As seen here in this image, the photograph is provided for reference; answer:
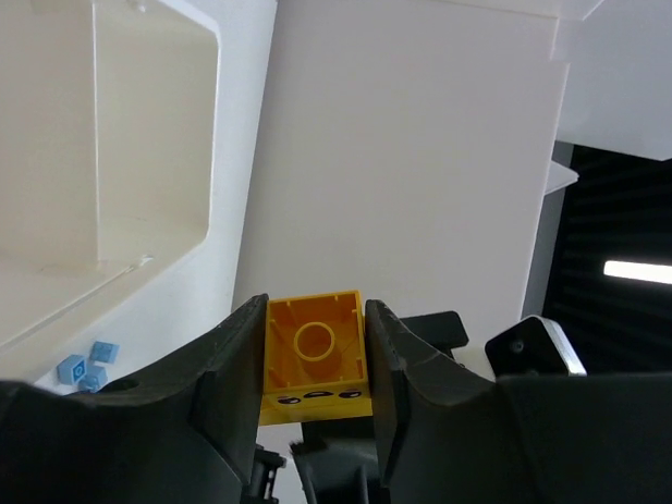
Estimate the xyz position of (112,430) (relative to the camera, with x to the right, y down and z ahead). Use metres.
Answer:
(-0.025, 0.020, 0.047)

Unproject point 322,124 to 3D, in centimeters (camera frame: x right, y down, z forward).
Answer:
(-2.4, -23.4, 78.7)

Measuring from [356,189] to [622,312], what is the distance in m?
2.776

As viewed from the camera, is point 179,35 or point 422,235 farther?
point 422,235

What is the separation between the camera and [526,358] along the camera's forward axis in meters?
0.245

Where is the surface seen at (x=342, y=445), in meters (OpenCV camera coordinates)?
(0.003, 0.081, 0.175)

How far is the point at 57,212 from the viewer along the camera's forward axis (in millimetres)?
210

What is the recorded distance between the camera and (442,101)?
77.7cm

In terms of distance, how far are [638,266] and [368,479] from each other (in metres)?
2.874

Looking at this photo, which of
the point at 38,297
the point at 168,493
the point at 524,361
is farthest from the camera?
the point at 524,361

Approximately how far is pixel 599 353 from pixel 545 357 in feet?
10.776

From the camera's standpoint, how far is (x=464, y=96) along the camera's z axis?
775 millimetres

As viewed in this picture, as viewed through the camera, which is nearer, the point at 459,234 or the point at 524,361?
the point at 524,361

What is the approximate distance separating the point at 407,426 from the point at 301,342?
74mm

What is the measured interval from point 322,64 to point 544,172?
45.3 cm

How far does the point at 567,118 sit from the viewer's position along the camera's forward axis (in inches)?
45.52

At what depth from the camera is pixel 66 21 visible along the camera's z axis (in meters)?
0.185

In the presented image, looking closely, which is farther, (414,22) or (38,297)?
(414,22)

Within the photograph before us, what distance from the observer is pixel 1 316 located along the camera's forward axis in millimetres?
170

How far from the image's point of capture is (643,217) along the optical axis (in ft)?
8.696

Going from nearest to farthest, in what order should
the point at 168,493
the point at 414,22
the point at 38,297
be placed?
the point at 168,493
the point at 38,297
the point at 414,22

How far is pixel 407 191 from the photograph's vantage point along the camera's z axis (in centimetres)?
78.7

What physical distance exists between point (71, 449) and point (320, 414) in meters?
0.111
